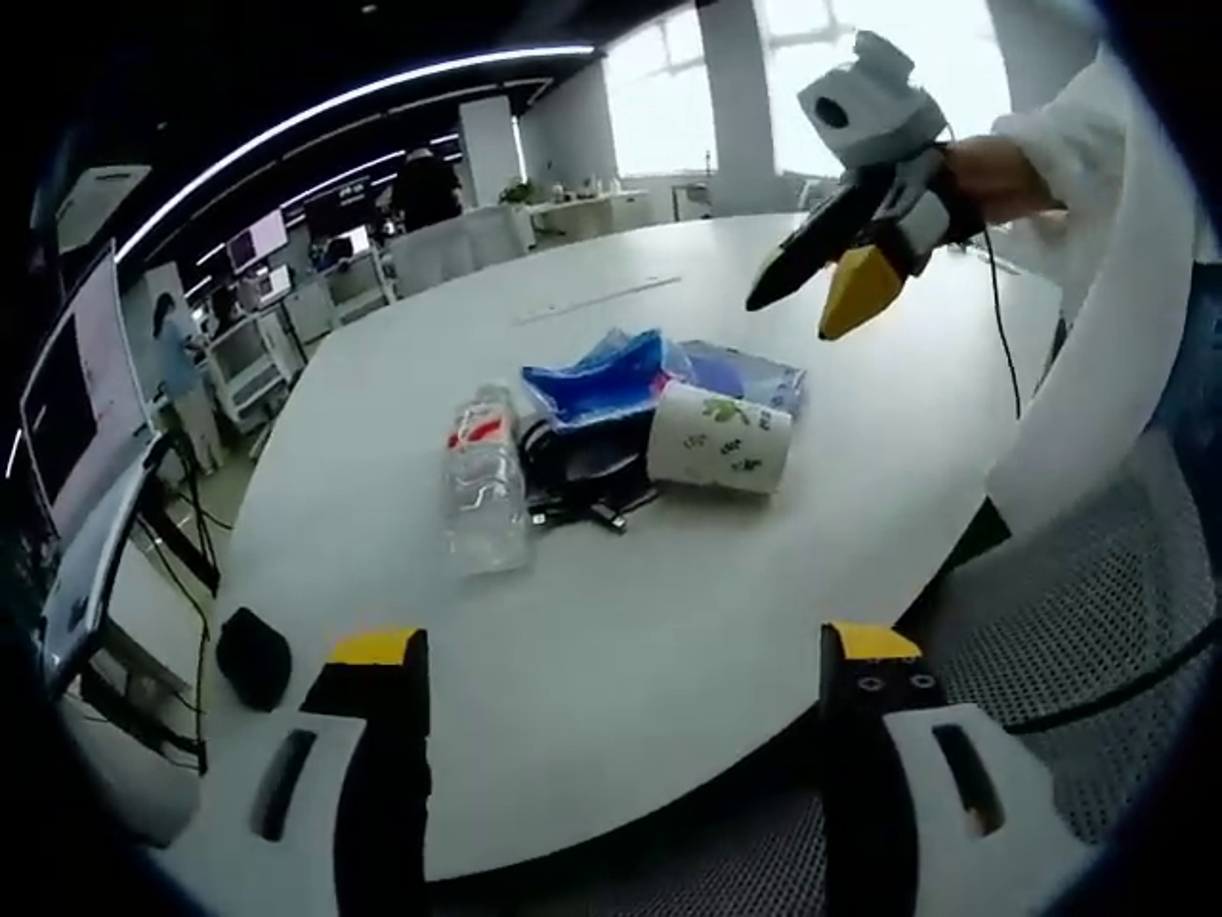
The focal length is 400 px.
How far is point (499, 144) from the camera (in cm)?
432.5
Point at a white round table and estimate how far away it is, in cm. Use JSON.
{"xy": [631, 631], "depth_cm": 19.8}
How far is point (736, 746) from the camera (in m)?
0.143
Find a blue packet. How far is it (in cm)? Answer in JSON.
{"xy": [611, 373], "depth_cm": 32.2}
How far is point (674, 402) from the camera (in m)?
0.240
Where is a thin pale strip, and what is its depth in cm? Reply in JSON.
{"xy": [596, 295], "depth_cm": 62.4}
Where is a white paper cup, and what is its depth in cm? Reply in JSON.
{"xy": [716, 440], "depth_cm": 23.1}
